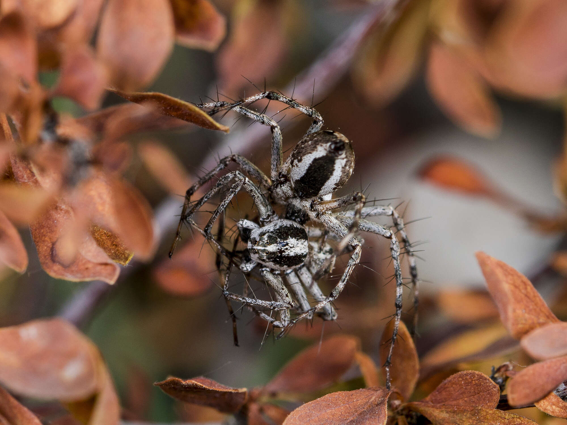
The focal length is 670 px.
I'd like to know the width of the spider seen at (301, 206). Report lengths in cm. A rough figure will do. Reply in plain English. 1 centimetre wide.
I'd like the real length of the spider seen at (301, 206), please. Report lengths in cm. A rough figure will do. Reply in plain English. About 2 centimetres.
